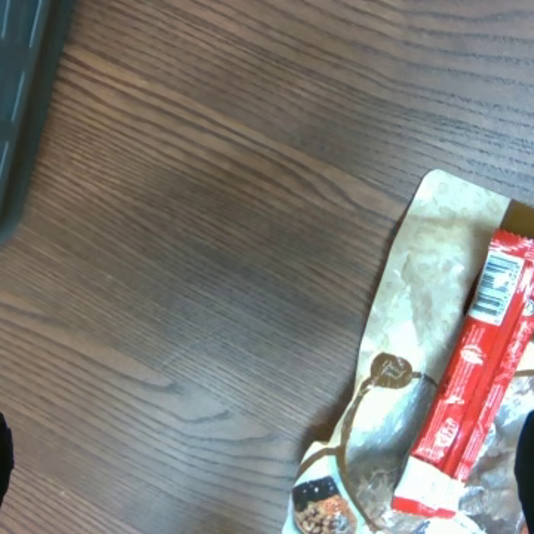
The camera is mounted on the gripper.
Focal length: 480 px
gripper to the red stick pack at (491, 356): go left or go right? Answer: right
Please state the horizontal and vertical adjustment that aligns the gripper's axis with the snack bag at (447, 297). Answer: right by 0.097 m, down by 0.048 m
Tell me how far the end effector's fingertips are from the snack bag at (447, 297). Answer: about 0.178 m
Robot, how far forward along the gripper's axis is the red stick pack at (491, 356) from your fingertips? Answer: about 0.115 m
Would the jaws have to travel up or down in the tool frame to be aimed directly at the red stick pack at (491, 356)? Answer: down
